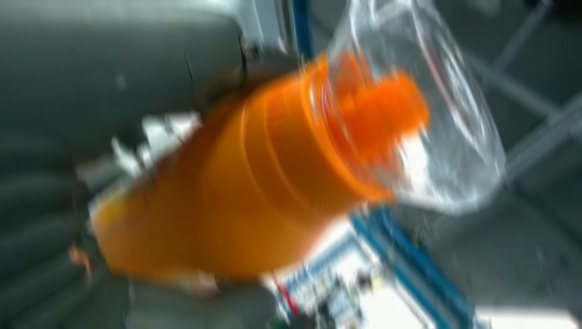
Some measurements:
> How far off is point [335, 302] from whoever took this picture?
~3.14 m
